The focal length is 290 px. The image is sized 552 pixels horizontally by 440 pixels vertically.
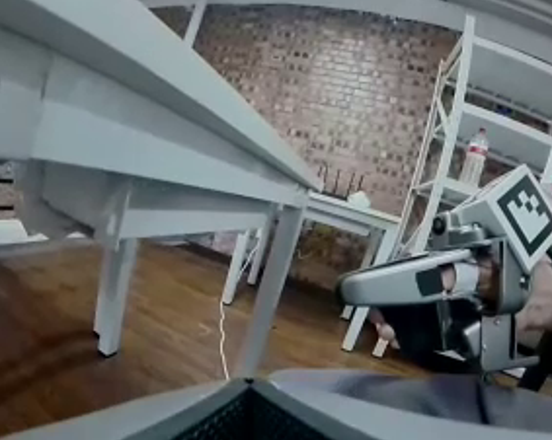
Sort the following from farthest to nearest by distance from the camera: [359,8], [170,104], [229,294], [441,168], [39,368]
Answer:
[359,8]
[229,294]
[441,168]
[39,368]
[170,104]

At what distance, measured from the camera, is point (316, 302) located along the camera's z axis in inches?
84.01

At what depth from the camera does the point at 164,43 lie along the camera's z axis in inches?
4.96

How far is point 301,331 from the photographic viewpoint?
161.5 centimetres

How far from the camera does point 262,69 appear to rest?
7.891ft

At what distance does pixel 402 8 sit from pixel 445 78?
75.3 cm

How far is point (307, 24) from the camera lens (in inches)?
90.45

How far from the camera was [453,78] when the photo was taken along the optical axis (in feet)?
6.202

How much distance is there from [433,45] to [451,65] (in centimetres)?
39.4

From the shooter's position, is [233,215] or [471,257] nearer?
[471,257]

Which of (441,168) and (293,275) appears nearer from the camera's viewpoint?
(441,168)

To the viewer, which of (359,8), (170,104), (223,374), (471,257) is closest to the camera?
(170,104)

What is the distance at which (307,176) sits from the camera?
52.4cm

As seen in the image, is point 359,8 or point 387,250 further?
point 359,8

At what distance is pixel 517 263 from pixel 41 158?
12.06 inches

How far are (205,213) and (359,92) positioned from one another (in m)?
2.218

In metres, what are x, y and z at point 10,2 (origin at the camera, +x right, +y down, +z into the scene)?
(-0.082, -0.072, 0.060)

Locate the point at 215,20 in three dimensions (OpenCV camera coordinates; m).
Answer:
(-0.539, -1.925, 2.501)

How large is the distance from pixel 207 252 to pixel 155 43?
247.9cm

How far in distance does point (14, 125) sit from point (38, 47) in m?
0.035

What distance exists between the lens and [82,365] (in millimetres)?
797

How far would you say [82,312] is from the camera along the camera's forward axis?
1082 mm

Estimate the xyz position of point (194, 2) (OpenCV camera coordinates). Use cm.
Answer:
(-76.5, -218.4, 251.3)
